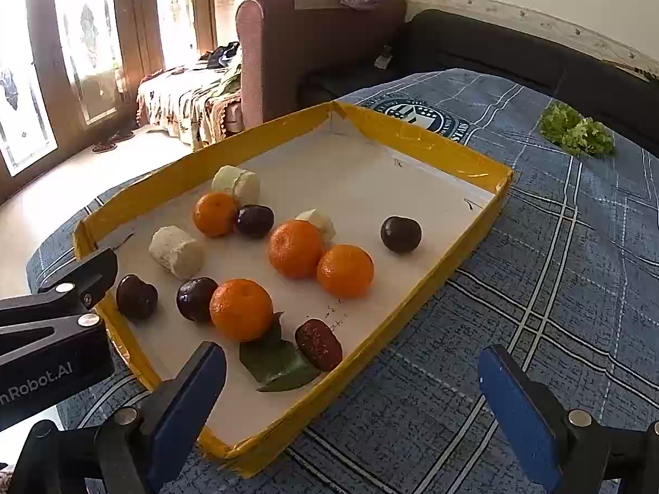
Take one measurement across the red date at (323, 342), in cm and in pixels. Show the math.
Real size: about 2.0 cm
Edges: (305, 356), (334, 334)
Apparent size = sqrt((334 - 305)^2 + (356 - 334)^2) = 36 px
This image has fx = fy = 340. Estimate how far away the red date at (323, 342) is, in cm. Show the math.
Depth = focal length * real size / apparent size = 340 * 2.0 / 36 = 18.9 cm
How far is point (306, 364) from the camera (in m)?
0.168
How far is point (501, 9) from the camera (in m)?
1.247
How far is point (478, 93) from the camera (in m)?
0.540
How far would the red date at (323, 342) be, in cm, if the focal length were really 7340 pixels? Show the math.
Depth = focal length * real size / apparent size = 7340 * 2.0 / 36 = 407.8 cm
